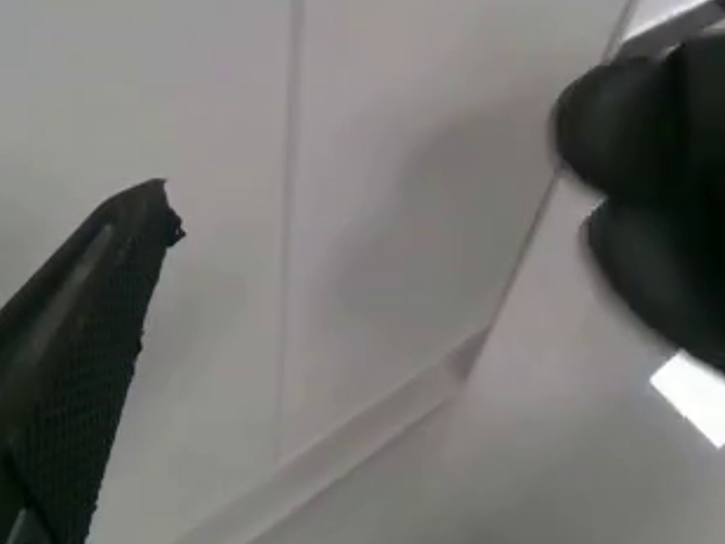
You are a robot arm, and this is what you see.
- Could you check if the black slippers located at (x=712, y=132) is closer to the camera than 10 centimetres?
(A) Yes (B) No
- B
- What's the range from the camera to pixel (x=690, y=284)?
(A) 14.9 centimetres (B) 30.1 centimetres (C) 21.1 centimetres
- B
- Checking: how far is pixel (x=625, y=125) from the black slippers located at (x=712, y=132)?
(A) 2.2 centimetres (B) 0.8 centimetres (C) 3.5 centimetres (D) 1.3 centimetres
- C
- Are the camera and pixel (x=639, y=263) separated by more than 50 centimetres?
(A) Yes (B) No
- B
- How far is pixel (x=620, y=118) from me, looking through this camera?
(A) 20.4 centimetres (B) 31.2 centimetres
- B
